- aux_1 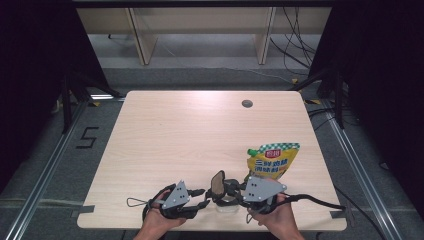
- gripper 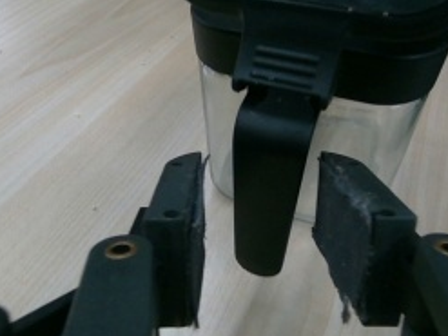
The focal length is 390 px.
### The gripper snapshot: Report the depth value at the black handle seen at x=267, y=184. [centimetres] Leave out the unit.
10.0

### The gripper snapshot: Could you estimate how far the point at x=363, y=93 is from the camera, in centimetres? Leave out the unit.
10.4

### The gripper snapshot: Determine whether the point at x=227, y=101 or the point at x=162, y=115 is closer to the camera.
point at x=227, y=101

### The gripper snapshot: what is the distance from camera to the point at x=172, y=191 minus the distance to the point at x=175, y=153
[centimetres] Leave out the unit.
-10.9

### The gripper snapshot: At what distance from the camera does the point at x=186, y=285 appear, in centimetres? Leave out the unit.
7.6

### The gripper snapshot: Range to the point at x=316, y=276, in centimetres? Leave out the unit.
14.8

